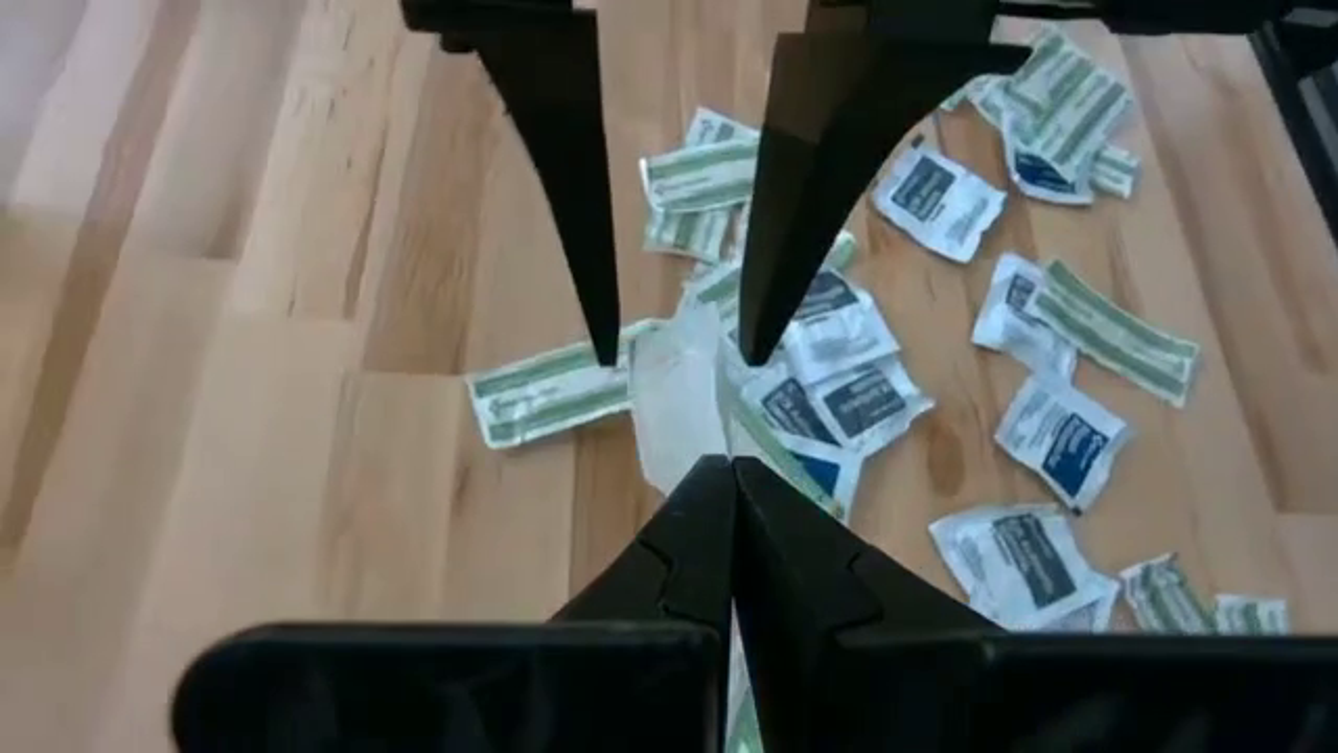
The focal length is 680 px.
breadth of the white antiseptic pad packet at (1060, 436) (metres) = 0.049
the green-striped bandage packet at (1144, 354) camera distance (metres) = 0.315
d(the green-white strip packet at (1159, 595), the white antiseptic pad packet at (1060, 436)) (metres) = 0.072
